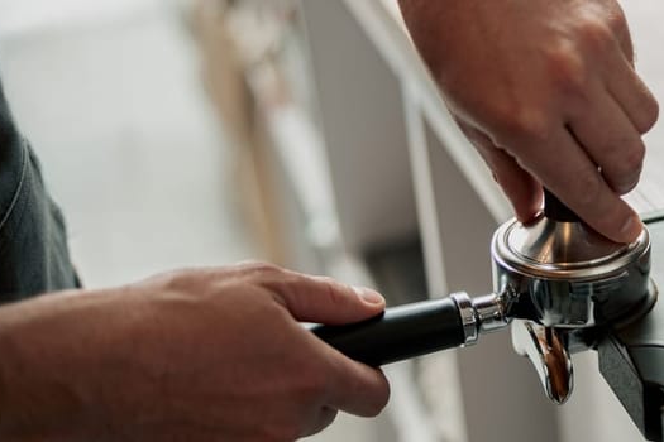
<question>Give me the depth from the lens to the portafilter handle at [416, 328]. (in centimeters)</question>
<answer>Estimated at 89.6 cm.</answer>
